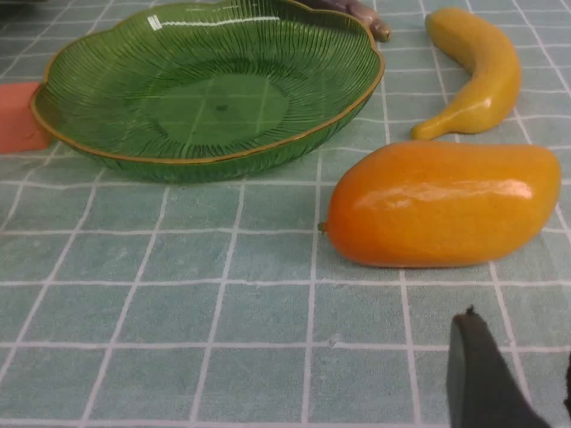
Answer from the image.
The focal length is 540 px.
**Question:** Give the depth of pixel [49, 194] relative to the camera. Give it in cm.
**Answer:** It's roughly 36.0cm from the lens.

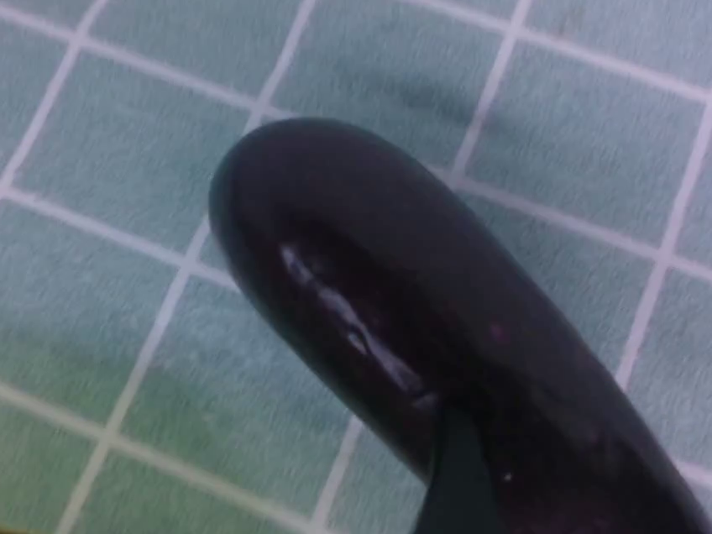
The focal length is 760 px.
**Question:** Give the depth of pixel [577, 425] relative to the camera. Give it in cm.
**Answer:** It's roughly 11.9cm from the lens.

